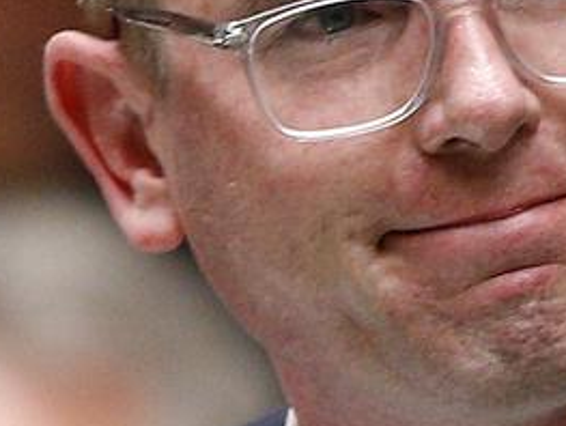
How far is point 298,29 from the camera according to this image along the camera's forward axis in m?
5.33

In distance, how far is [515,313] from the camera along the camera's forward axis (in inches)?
203

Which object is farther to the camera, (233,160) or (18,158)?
(18,158)

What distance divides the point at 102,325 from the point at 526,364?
3.92 meters

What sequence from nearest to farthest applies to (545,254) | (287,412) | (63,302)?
(545,254), (287,412), (63,302)

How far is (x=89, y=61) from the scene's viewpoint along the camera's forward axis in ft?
19.5

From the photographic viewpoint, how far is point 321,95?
17.4ft

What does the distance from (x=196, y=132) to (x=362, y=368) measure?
36 cm

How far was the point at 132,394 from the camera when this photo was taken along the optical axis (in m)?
8.96

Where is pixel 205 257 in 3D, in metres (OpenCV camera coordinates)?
(-0.07, 0.04, 5.70)

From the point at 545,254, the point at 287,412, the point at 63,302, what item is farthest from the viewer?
the point at 63,302

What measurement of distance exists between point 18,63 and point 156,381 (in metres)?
0.74

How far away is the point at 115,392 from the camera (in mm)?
8950

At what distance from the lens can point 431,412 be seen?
17.4 feet

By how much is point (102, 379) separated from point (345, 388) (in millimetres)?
3540

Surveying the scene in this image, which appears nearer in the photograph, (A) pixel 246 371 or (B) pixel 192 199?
(B) pixel 192 199

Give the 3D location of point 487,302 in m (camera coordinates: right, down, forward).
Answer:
(0.17, 0.08, 5.16)

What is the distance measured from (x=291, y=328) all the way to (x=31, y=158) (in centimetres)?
400

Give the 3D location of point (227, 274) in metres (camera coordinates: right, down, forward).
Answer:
(-0.05, 0.06, 5.64)

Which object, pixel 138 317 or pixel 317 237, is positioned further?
pixel 138 317

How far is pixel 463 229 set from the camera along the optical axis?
519 cm

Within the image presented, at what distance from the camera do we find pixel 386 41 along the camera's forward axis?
5247 mm

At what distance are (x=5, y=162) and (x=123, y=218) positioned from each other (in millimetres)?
3485
